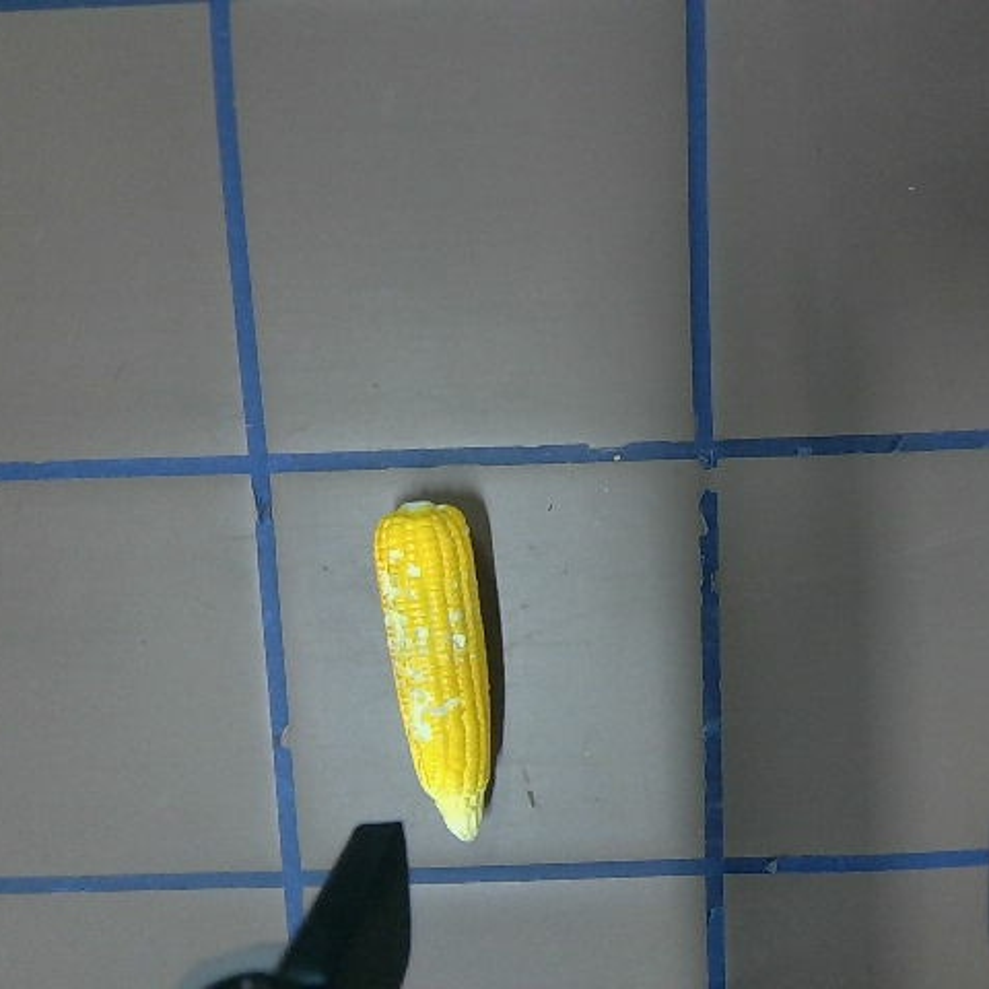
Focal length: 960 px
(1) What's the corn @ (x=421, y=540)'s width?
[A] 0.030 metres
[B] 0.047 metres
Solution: [B] 0.047 metres
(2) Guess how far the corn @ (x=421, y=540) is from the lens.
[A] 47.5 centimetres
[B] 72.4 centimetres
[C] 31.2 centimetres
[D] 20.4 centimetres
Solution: [A] 47.5 centimetres
